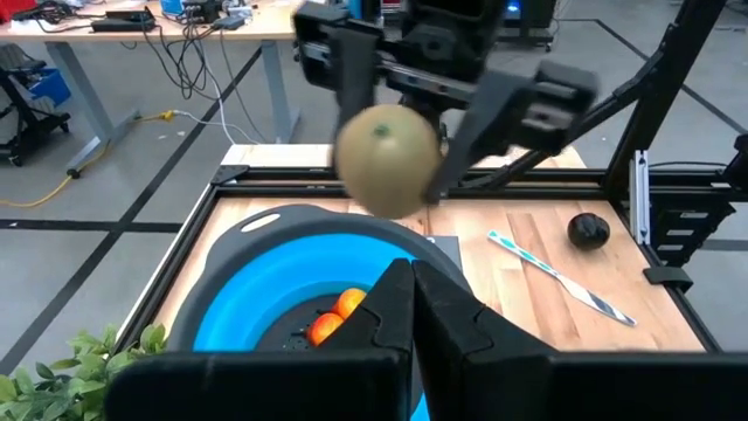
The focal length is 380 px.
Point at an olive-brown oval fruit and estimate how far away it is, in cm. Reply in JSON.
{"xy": [388, 156], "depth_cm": 17.1}
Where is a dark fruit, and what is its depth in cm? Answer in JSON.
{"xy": [588, 229], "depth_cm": 57.0}
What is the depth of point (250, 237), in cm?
29.7
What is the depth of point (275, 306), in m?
0.32
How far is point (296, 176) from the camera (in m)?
0.74
